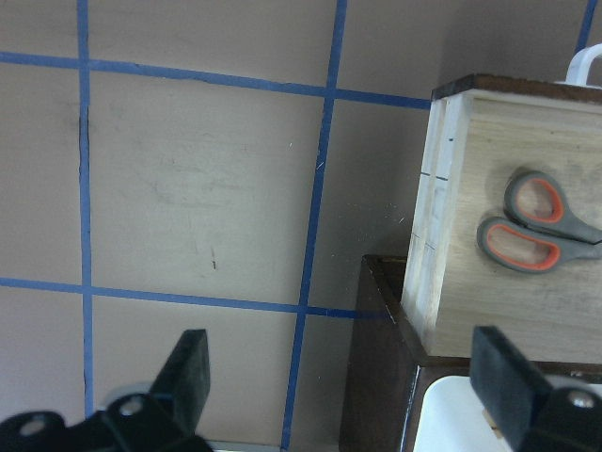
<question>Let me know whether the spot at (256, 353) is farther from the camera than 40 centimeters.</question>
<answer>yes</answer>
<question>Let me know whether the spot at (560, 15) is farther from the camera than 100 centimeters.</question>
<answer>no</answer>
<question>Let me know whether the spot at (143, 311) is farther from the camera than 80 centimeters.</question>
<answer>no</answer>
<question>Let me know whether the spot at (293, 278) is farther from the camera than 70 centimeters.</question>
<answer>no</answer>
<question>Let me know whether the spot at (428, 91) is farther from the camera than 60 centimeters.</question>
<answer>no</answer>
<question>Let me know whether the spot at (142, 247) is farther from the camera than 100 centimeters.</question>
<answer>no</answer>
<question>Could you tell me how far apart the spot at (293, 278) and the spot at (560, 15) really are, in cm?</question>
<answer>37.2 centimeters</answer>
